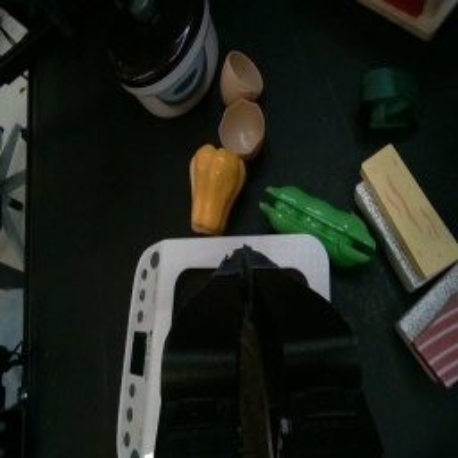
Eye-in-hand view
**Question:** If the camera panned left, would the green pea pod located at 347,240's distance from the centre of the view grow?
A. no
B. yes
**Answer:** B

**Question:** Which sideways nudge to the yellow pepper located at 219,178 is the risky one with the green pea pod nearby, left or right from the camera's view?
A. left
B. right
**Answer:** B

